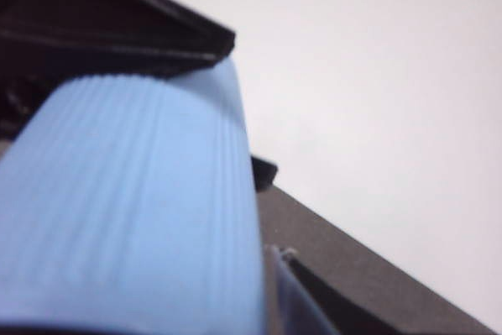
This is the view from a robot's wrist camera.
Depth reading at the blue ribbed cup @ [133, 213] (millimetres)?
68 mm

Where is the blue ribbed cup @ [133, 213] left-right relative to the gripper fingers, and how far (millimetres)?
19 mm to the left

